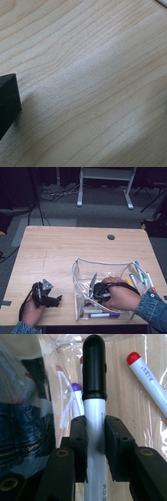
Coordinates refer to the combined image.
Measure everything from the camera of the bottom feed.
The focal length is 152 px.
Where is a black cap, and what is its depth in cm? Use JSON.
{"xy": [94, 386], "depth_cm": 10.7}
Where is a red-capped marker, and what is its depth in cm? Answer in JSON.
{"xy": [162, 399], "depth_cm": 16.5}
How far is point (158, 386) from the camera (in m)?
0.16
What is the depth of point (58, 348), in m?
0.17
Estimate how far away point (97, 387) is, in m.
0.11
